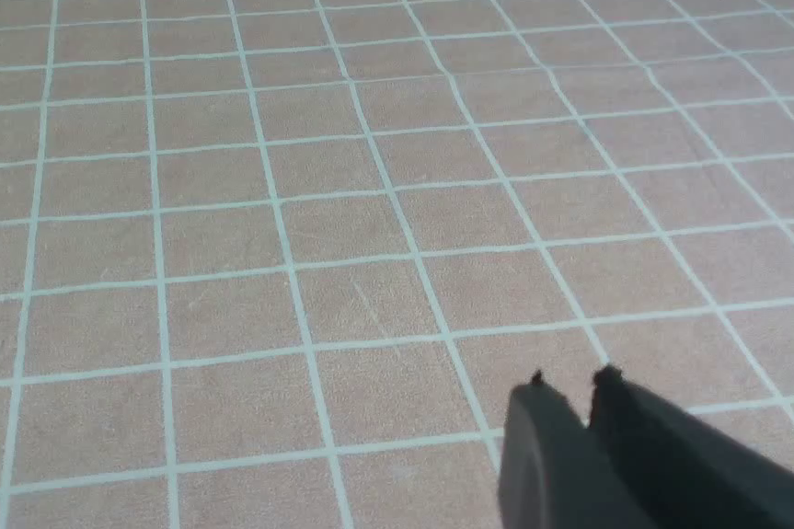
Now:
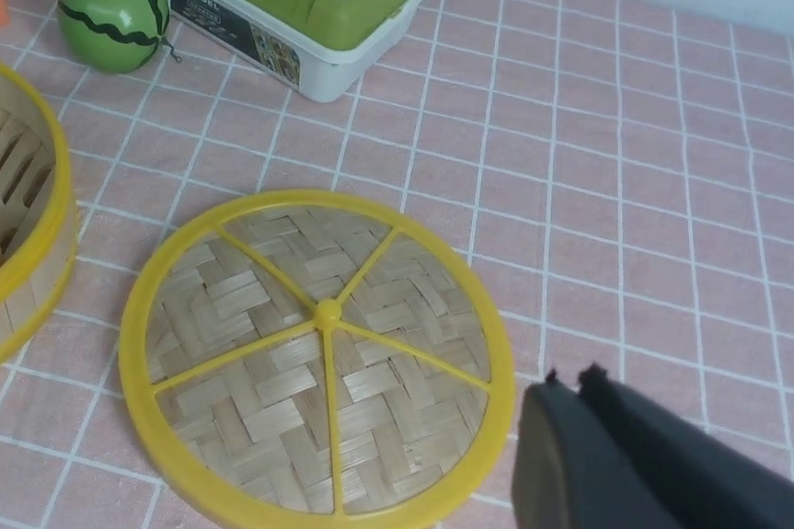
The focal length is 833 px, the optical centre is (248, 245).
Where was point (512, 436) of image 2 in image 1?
[335, 136]
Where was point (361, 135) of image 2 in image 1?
out of view
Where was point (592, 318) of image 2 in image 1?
[381, 27]
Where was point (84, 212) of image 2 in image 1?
out of view
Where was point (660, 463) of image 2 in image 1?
on the gripper
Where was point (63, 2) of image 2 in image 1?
out of view
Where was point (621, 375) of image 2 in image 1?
[431, 58]
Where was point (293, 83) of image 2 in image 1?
out of view
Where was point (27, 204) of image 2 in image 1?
out of view
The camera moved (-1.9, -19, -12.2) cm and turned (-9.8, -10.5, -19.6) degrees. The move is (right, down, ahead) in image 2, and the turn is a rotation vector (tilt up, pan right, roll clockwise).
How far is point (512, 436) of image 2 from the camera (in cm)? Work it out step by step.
In image 1: (335, 136)
Lens distortion: small
With the camera's turn undone = (335, 136) rotated by (9.8, 10.5, 19.6) degrees = (558, 47)
Shift in y = 47 - 436 = -389 px
Pixels from centre = 47 - 245 = -198 px
Depth = (focal length × move down - pixels from centre × move ahead) / shift = (833 × (-19) - (-198) × (-12.2)) / (-389) = (-15827 - 2415.6) / (-389) = -18242.6 / (-389) = 46.9 cm
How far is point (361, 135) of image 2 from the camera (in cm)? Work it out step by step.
In image 1: out of view, so can't triangulate
Depth by eye ≈ 60.1 cm
